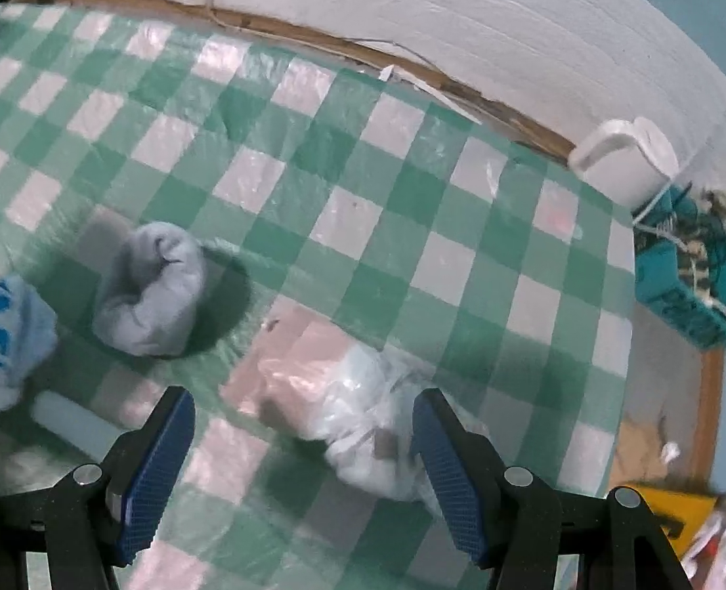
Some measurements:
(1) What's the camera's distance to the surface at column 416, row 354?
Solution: About 206 millimeters.
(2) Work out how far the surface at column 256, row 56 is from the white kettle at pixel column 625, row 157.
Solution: About 613 millimeters.
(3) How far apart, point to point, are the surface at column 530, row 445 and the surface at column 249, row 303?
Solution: About 167 millimeters.
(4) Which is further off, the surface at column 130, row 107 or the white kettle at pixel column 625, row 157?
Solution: The white kettle at pixel column 625, row 157.
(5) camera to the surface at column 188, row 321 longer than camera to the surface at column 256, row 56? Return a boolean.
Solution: False
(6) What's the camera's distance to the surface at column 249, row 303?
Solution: About 198 millimeters.
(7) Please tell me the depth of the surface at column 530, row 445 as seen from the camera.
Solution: About 195 millimeters.
